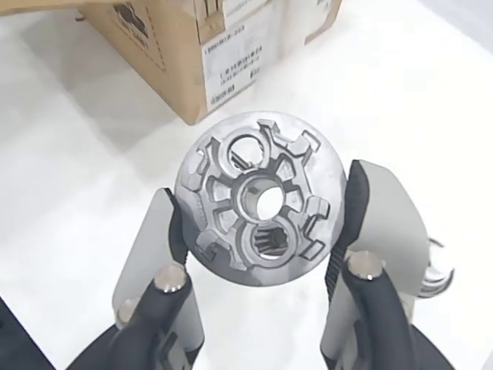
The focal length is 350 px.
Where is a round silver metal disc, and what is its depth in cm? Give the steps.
Pixel: (259, 190)
Opposite edges: (259, 112), (259, 285)
Size in the image = 285 − 112 = 173 px
Real size ≈ 5.5 cm
Depth = focal length × real size / size in the image = 350 × 5.5 / 173 = 11.1 cm
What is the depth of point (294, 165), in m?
0.112
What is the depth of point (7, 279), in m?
0.309
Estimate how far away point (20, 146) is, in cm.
35.4
